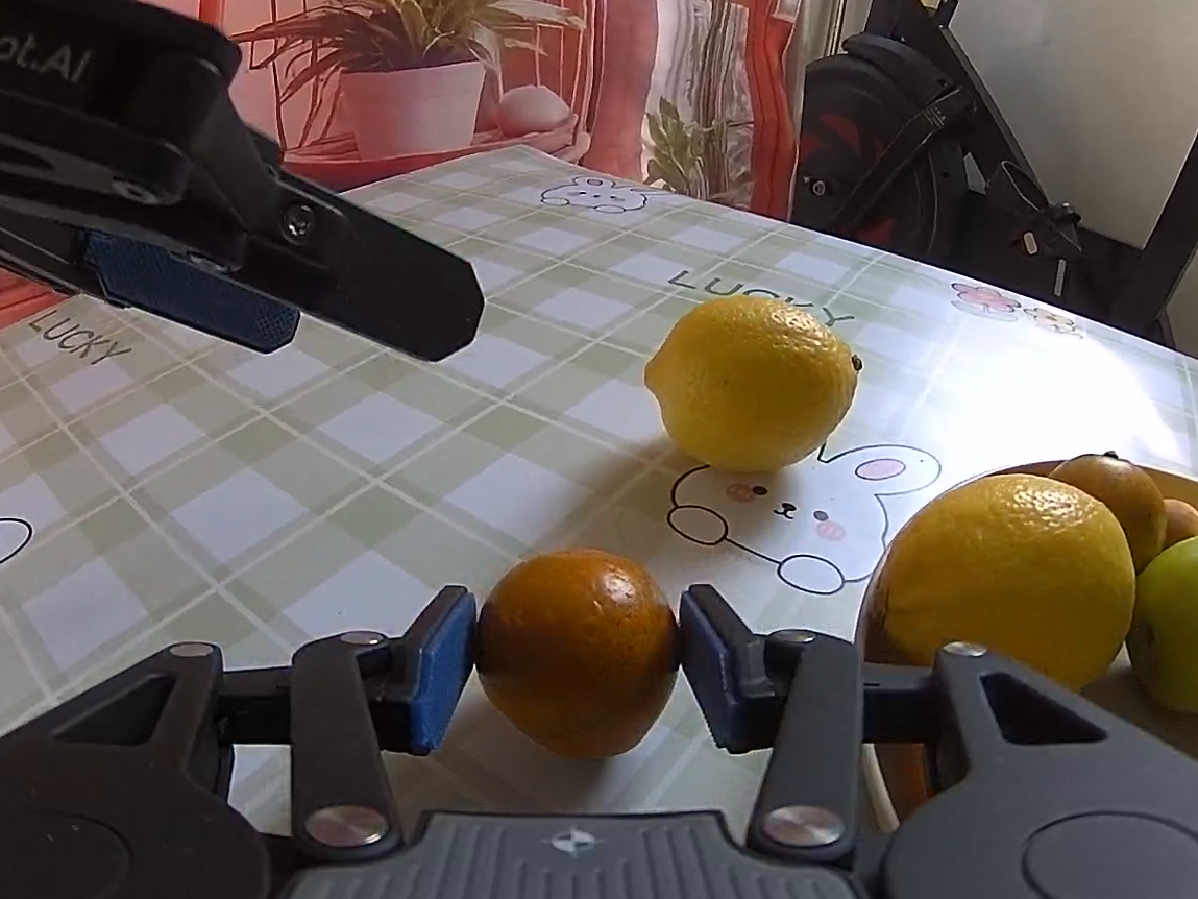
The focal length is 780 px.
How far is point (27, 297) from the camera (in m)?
0.505
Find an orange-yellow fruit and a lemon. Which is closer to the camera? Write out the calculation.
Orange-yellow fruit: pixel (576, 647), depth ~ 12.3 cm
Lemon: pixel (749, 379), depth ~ 21.1 cm
Depths: 12.3 < 21.1
Answer: orange-yellow fruit
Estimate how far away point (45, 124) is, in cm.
6.4
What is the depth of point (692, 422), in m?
0.222
